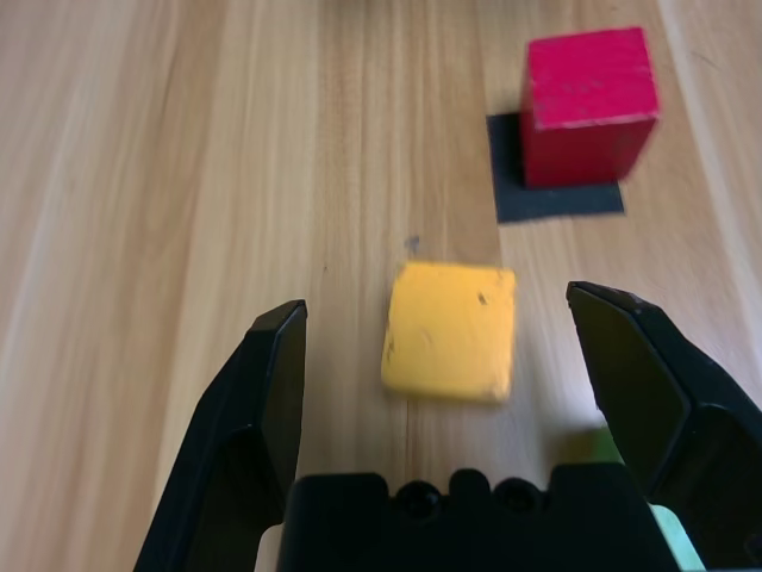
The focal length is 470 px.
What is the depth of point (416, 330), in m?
0.15
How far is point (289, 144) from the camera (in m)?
0.23
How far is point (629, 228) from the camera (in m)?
0.19
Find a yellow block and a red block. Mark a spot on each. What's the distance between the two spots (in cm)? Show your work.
Yellow block: pixel (448, 344), depth ≈ 14.5 cm
Red block: pixel (591, 101), depth ≈ 16.4 cm
Gap across the image ≈ 9.8 cm
Depth gap = 16.4 - 14.5 = 1.9 cm
Straight-line distance = √(gap across the image² + depth gap²) = √(9.8² + 1.9²) = 10.0 cm
